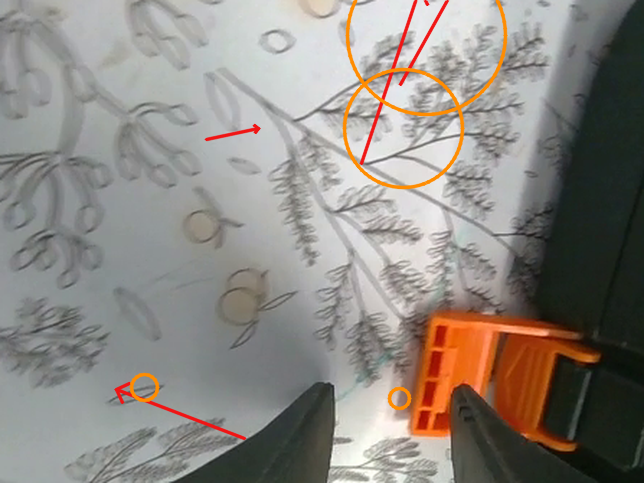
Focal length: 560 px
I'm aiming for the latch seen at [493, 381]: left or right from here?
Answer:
right
